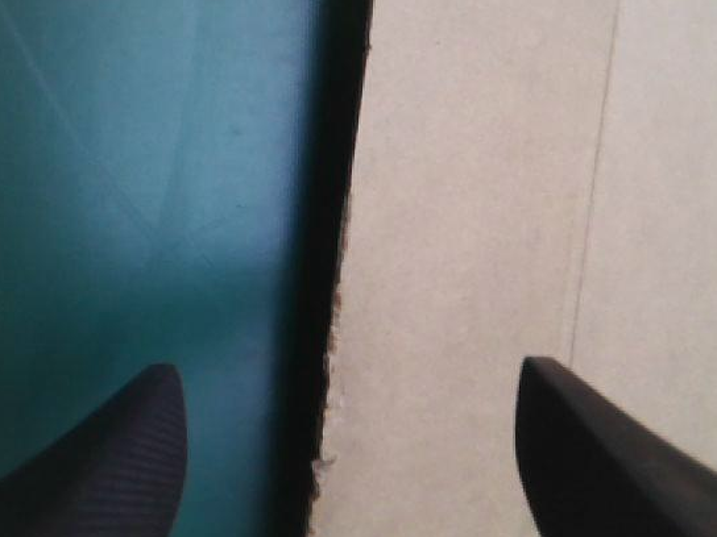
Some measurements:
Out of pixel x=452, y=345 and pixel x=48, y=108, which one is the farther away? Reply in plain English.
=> Between pixel x=452, y=345 and pixel x=48, y=108, the more distant from the lens is pixel x=452, y=345.
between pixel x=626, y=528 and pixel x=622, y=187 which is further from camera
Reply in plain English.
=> Checking pixel x=626, y=528 against pixel x=622, y=187, the farther from the camera turns out to be pixel x=622, y=187.
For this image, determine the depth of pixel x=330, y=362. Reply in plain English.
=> In this image, the depth of pixel x=330, y=362 is roughly 19.0 cm.
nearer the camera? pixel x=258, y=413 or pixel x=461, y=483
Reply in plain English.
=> Comparing pixel x=258, y=413 with pixel x=461, y=483, the nearer to the camera is pixel x=258, y=413.
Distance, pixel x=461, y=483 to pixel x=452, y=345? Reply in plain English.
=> The estimated distance from pixel x=452, y=345 to pixel x=461, y=483 is 4.6 cm.
